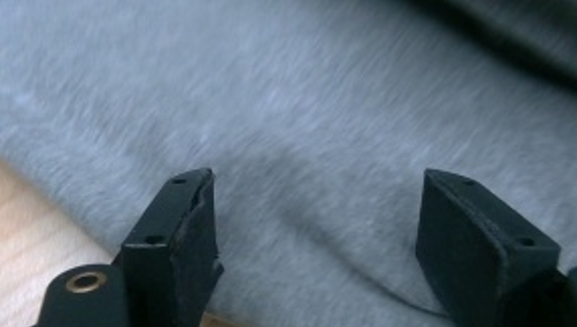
1. Quick one: depth of the grey fabric near (321, 118)?
11.9 centimetres.
2. Depth estimate for the point at (458, 105), please.
12.8 centimetres.
3. Under 30 centimetres from the camera, the point at (448, 77)? (yes/no)
Yes.
4. Give me the depth of the point at (475, 235).
7.7 centimetres.
